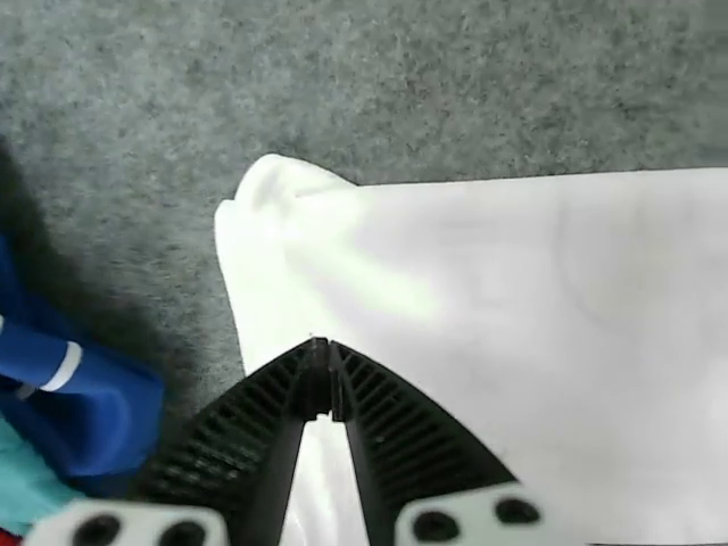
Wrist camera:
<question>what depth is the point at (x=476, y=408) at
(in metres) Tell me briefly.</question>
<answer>I'd say 0.181 m.</answer>
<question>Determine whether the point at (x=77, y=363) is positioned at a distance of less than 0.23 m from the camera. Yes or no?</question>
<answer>yes</answer>
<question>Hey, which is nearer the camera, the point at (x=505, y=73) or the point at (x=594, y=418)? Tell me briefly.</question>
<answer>It's the point at (x=505, y=73).</answer>
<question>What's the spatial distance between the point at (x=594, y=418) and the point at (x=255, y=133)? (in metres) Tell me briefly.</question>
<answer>~0.148 m</answer>
